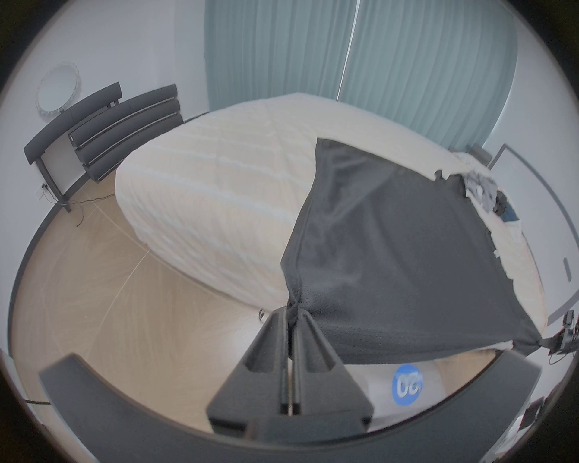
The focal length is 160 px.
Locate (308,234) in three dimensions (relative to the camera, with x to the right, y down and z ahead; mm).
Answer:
(23, 3, 177)

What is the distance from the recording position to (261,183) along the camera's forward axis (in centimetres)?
23.4

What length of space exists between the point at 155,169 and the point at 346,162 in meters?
0.38

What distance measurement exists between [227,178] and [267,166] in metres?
0.07

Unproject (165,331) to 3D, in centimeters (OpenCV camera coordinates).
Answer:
(-43.0, 35.1, 39.9)

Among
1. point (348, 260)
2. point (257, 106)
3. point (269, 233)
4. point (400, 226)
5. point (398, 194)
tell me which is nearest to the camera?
point (348, 260)

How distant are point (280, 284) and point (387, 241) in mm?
164

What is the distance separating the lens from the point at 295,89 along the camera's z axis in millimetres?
1269

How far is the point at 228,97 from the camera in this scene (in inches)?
59.53

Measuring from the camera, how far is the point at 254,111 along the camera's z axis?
0.50 m

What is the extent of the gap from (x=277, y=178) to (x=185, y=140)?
10.84 inches

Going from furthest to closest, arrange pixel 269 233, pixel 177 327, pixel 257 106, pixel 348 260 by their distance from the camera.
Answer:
pixel 257 106, pixel 177 327, pixel 269 233, pixel 348 260

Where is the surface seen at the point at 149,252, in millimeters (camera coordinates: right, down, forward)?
(-636, 95, 563)

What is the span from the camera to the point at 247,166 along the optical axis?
257 mm

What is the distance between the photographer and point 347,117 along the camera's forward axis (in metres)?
0.62

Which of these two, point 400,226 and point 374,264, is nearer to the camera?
point 374,264

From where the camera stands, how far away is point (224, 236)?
8.06 inches

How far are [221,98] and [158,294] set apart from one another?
2267 mm

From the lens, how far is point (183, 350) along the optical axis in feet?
1.23

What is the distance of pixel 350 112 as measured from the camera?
0.73 m

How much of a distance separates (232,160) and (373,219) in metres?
0.26

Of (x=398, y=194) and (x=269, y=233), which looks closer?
(x=269, y=233)

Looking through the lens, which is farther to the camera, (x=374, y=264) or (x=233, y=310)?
(x=233, y=310)
